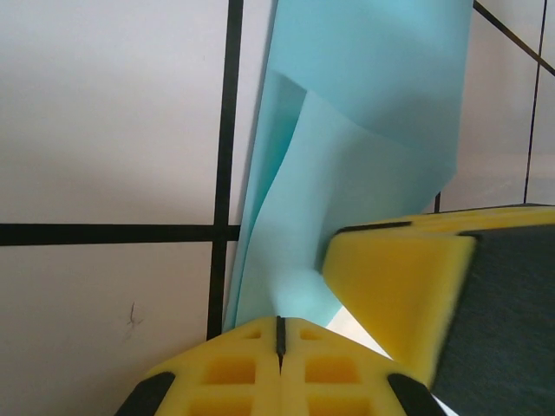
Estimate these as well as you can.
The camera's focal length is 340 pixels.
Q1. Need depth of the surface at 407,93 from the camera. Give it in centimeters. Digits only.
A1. 12.5

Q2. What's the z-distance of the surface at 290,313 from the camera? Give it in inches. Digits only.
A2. 3.9

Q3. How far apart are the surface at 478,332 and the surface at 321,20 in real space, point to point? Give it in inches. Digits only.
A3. 3.5

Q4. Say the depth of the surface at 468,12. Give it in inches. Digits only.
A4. 5.8

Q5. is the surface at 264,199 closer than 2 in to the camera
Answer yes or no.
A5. No

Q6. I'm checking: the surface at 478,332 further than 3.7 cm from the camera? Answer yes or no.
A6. Yes

